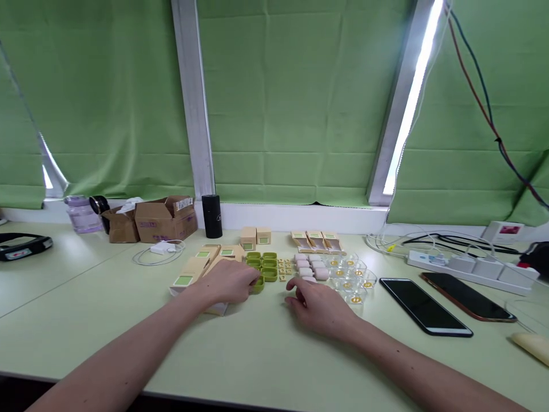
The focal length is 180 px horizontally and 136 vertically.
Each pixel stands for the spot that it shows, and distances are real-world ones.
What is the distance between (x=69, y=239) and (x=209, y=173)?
67.4cm

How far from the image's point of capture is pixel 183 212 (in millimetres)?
687

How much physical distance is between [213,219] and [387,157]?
2.499 ft

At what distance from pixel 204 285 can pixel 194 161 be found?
26.62 inches

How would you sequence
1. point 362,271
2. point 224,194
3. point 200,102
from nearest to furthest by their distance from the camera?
1. point 362,271
2. point 200,102
3. point 224,194

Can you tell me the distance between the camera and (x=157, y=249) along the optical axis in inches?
22.89

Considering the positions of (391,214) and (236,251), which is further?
(391,214)

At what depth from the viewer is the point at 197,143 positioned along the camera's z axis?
73.7cm

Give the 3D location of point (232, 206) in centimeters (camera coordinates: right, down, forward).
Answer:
(-18.5, 0.5, 77.8)

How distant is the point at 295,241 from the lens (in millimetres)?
666

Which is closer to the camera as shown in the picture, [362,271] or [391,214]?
[362,271]

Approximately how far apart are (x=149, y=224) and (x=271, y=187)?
0.528 metres

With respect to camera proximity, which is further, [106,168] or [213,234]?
[106,168]

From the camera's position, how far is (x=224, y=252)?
526 mm

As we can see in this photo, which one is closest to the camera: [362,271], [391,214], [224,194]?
[362,271]

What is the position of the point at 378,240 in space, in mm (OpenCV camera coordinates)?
(404, 178, 746)

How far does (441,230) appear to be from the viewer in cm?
81.5

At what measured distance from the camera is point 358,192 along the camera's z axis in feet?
2.820

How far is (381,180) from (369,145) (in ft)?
0.655

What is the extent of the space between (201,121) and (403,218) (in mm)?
957

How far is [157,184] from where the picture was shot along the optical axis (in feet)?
2.770

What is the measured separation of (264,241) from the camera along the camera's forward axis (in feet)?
2.220

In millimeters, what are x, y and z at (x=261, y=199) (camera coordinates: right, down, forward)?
(-65, -43, 861)
